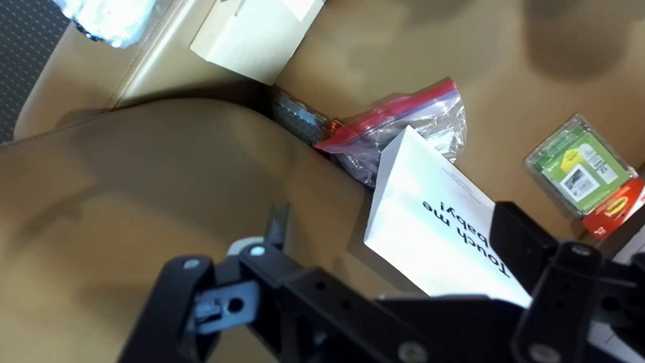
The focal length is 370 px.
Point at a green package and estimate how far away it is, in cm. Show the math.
Position in the image: (574, 162)
Edges: (550, 136), (608, 197)
Span in the image = √((608 - 550)² + (197 - 136)²) = 84 px
Physical span ≈ 12.1 cm
Depth = focal length × physical span / span in the image = 370 × 12.1 / 84 = 53.3 cm
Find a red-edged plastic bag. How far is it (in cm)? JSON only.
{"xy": [429, 110], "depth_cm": 55.6}
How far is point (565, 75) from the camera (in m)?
0.531
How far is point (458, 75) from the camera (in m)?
0.550
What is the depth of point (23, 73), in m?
1.180
